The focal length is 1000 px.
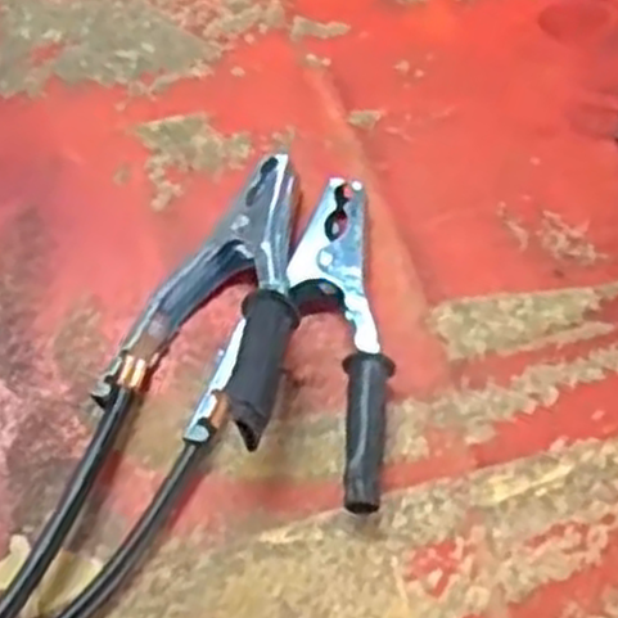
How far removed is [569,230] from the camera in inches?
18.22

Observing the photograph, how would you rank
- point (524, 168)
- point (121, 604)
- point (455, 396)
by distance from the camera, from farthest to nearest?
point (524, 168), point (455, 396), point (121, 604)

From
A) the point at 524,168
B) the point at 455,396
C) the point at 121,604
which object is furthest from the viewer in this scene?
the point at 524,168

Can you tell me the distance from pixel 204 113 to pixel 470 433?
0.673 feet

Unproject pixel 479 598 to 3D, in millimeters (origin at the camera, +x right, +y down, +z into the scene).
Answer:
(64, 109, 387)

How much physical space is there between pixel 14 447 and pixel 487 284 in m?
0.216

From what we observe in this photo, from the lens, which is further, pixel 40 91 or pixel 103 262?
pixel 40 91

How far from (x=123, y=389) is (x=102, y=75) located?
0.183 metres

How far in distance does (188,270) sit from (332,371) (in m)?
0.076

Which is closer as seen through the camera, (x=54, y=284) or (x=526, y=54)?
(x=54, y=284)

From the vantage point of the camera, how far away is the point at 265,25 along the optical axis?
0.521m

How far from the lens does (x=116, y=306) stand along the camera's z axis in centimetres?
44.2

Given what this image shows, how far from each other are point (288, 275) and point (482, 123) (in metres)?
0.137

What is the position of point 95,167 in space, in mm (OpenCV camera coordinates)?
(-103, -69, 478)

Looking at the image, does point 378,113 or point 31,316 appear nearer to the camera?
point 31,316

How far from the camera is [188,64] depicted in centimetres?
50.8

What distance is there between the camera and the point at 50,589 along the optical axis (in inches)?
15.21

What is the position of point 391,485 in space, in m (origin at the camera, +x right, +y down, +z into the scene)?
(0.033, 0.070, 0.408)

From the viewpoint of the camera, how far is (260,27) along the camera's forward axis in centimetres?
52.0

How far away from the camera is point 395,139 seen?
0.488 m

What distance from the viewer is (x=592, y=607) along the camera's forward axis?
0.387 meters

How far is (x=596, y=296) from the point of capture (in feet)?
1.466

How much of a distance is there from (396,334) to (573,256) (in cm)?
9.3
